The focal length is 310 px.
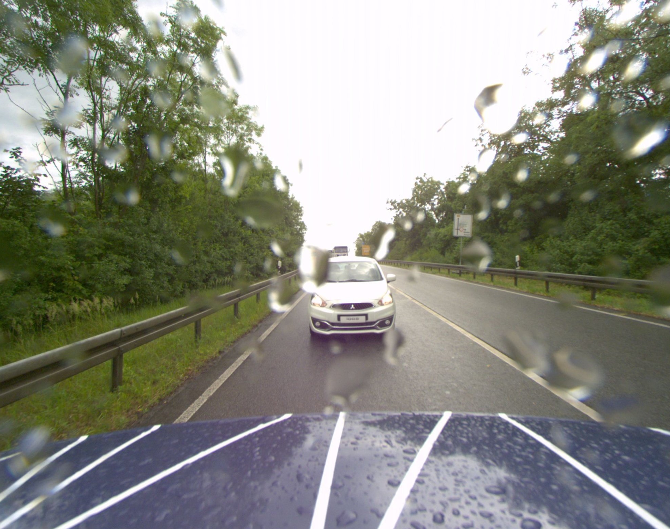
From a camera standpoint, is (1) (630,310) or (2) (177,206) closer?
(1) (630,310)

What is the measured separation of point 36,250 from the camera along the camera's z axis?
661cm

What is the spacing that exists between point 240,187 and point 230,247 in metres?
7.96

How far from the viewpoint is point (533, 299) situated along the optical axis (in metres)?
10.0

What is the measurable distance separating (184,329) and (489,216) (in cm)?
2454

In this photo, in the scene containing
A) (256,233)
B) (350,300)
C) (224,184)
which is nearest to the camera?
(350,300)

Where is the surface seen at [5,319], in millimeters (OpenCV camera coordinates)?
(-5370, 883, 5255)

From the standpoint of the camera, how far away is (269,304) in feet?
33.1

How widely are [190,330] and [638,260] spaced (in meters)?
12.8

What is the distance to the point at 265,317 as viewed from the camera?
26.5ft

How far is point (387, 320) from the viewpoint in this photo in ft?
19.4

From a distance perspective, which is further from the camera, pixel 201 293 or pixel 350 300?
pixel 201 293

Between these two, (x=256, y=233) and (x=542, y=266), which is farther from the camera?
(x=256, y=233)

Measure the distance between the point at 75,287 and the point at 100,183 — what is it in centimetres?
478

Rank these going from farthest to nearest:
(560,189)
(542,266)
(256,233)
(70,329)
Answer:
(256,233)
(560,189)
(542,266)
(70,329)

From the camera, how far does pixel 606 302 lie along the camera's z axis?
916 cm

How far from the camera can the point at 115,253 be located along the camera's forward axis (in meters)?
8.49

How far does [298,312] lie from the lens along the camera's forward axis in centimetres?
916

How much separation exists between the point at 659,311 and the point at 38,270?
47.5 ft

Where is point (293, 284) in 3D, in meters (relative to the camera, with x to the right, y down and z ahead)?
(-2.08, 0.99, 15.64)

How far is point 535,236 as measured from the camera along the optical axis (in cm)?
1859

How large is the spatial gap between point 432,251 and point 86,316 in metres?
27.7

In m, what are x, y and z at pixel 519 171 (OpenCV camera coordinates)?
(12.92, -6.50, 21.14)
